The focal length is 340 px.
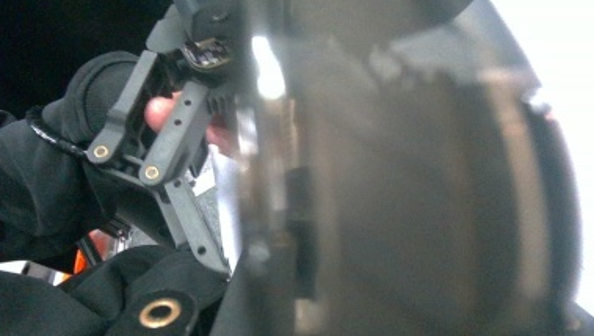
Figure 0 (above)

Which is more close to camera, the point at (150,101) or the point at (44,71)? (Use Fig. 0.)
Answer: the point at (150,101)
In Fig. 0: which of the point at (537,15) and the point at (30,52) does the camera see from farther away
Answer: the point at (30,52)
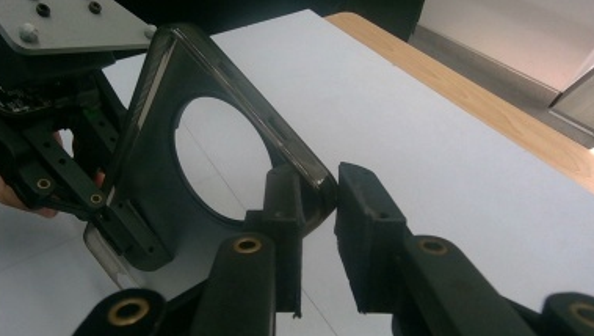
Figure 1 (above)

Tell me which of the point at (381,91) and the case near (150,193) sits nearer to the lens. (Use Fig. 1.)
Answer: the case near (150,193)
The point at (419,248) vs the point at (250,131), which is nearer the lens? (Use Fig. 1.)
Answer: the point at (419,248)
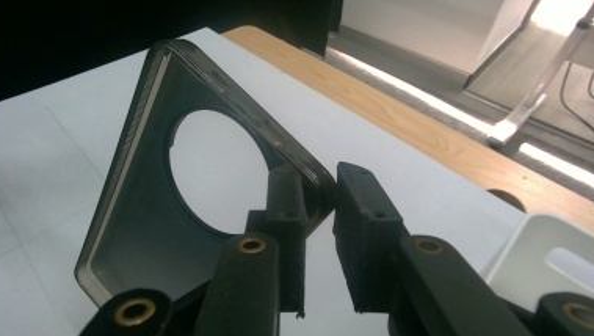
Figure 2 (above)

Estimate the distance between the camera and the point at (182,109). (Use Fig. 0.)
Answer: 0.147 m
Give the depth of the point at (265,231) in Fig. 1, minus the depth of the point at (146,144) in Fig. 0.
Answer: -0.083 m
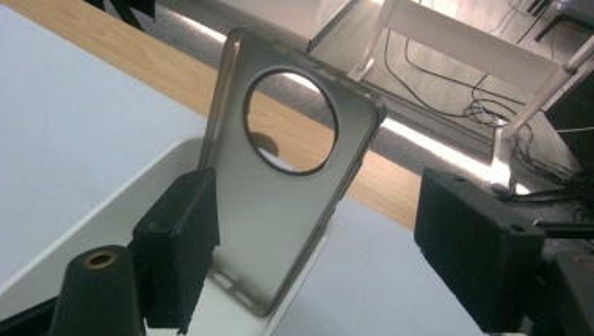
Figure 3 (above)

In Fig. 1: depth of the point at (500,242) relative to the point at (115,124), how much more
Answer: 0.114 m
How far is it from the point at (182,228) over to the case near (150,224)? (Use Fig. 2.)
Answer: 0.019 m
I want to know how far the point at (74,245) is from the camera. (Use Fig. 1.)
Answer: 0.271 m
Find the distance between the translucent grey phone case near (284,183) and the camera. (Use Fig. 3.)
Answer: 0.176 m
